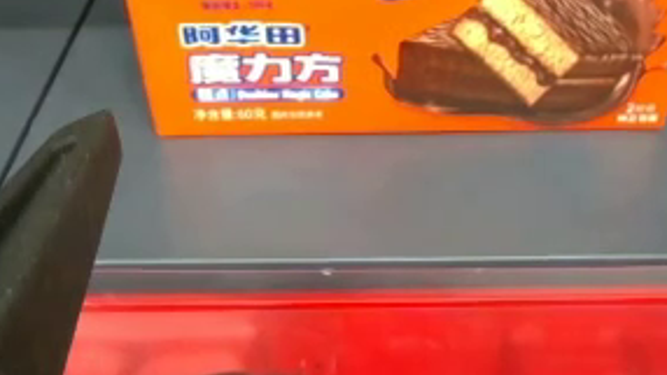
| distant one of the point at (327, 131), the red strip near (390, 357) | point at (327, 131) |
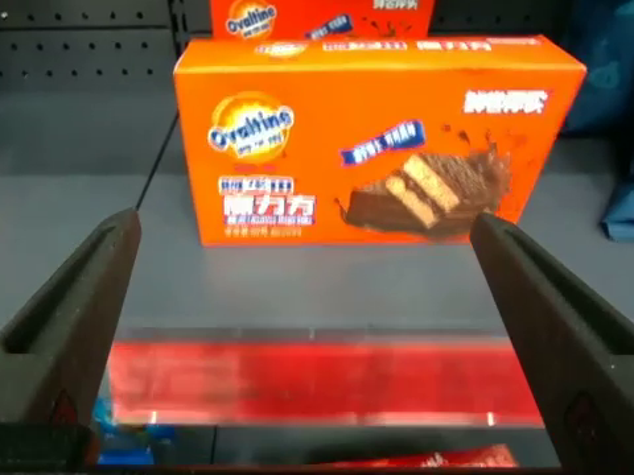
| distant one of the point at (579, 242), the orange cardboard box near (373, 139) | point at (579, 242) |
